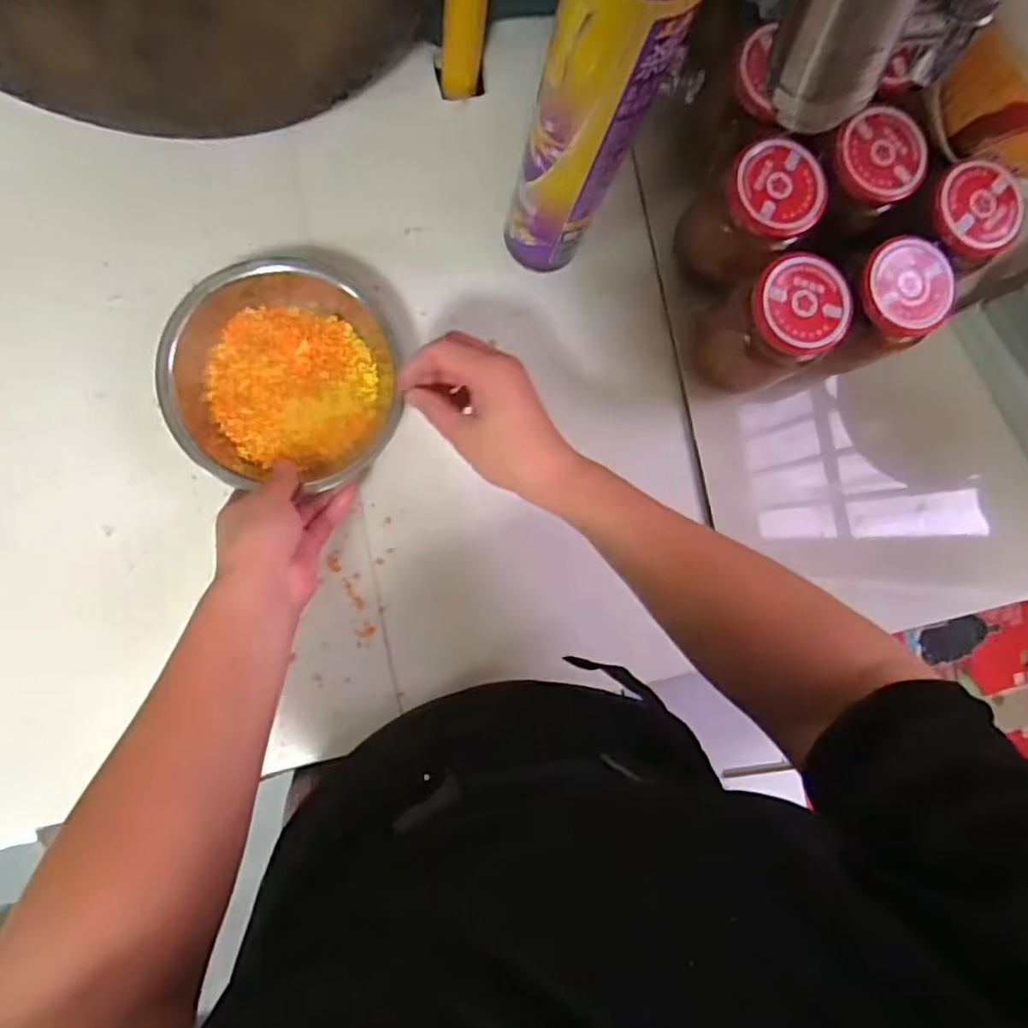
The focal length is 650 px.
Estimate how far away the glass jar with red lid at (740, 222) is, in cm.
51.2
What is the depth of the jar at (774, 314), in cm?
51.2
